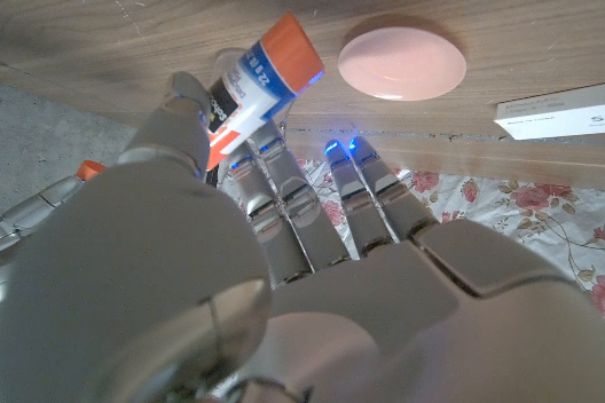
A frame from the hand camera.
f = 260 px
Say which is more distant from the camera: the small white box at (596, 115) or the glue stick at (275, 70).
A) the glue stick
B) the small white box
B
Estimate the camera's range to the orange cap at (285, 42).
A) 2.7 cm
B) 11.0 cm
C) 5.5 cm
B
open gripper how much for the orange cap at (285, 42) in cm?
1.8 cm
